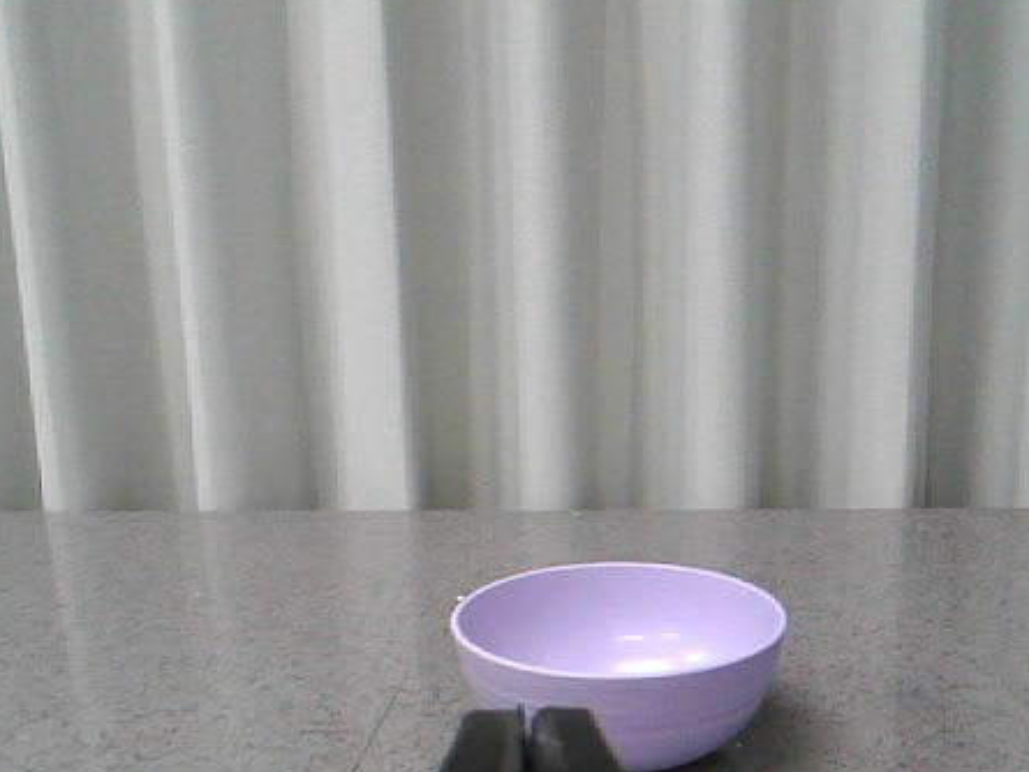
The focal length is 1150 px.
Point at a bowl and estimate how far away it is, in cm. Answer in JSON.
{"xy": [662, 648], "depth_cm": 51.5}
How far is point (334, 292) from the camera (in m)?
0.868
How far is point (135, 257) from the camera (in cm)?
89.5
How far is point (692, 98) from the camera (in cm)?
79.5
